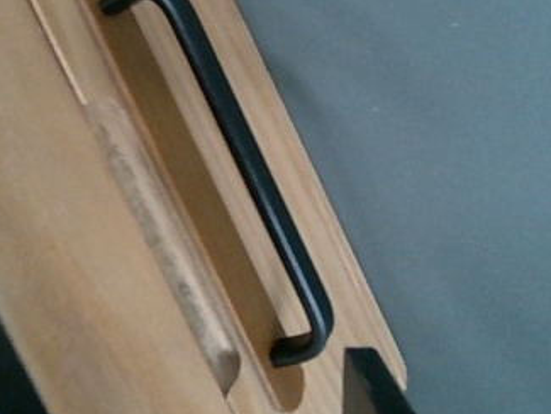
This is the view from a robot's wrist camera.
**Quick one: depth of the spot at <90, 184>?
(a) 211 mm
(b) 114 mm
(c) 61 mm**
a

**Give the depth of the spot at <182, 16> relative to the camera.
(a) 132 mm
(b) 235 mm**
b

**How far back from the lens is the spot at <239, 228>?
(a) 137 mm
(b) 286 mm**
b

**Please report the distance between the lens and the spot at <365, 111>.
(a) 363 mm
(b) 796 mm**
a

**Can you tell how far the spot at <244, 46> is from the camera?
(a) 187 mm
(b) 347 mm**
b

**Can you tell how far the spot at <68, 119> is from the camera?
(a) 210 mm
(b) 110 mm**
a

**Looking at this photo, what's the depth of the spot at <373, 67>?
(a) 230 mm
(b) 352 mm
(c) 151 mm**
b

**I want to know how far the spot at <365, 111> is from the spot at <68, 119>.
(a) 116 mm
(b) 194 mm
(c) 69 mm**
b

